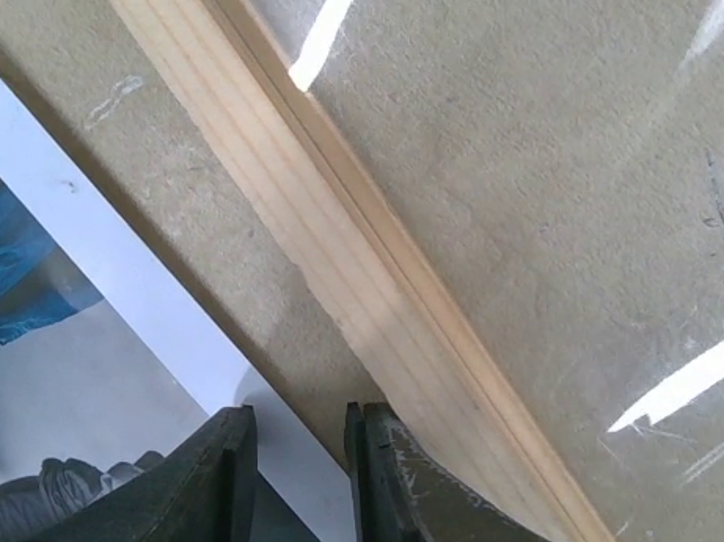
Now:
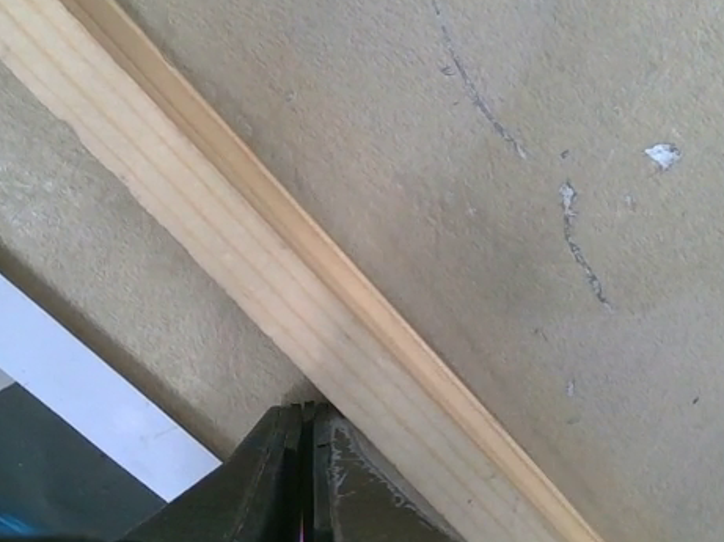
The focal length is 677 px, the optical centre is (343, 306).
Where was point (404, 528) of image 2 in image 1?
on the gripper
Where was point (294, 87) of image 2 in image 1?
[550, 219]
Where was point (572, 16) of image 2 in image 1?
out of view
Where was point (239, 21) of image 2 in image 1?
[507, 152]
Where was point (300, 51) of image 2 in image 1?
[562, 186]
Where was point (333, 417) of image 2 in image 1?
on the gripper
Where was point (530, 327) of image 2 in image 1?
out of view
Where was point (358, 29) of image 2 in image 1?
[625, 172]
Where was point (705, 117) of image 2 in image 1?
out of view
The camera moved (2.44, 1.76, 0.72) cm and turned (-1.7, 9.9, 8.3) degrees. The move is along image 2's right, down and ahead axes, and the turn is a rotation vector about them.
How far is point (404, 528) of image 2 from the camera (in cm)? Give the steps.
Same point in image 1: it moves with the camera, so can't triangulate
Estimated depth ~ 8.0 cm
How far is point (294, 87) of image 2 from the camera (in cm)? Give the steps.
Same point in image 1: (550, 219)
Lens distortion: small
Corrected for the turn = (550, 219) rotated by (1.7, -9.9, -8.3) degrees = (413, 182)
Parallax in x = 413 - 294 = 119 px
Pixels from centre = 413 - 343 = 70 px
Depth = (focal length * move right - pixels from centre * move ahead) / parallax = (677 * 2.44 - 70 * 0.72) / 119 = (1651.88 - 50.4) / 119 = 1601.48 / 119 = 13.5 cm
